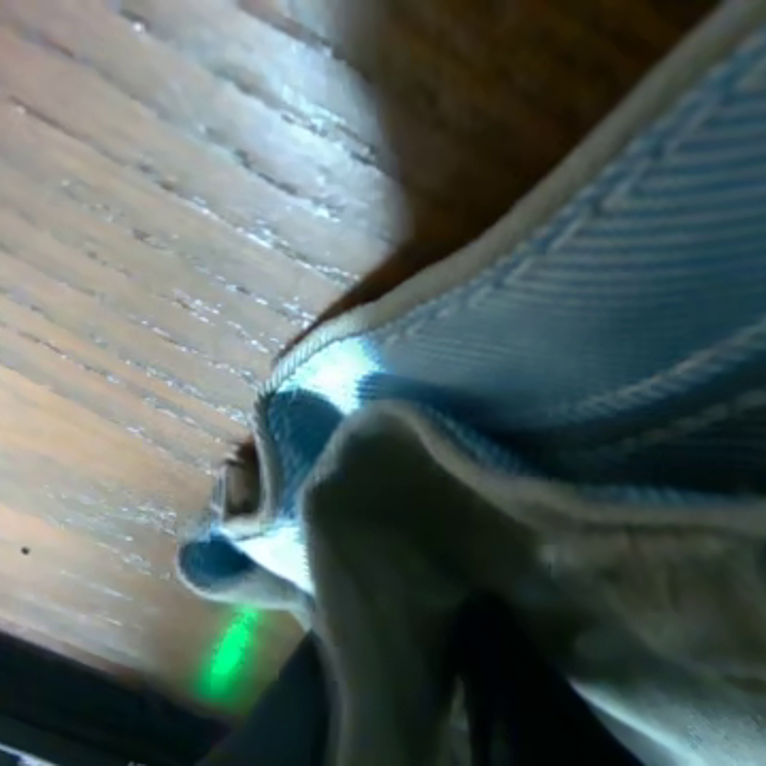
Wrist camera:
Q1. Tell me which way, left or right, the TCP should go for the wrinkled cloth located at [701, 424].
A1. Compared with the jaws, the wrinkled cloth located at [701, 424] is off to the right.

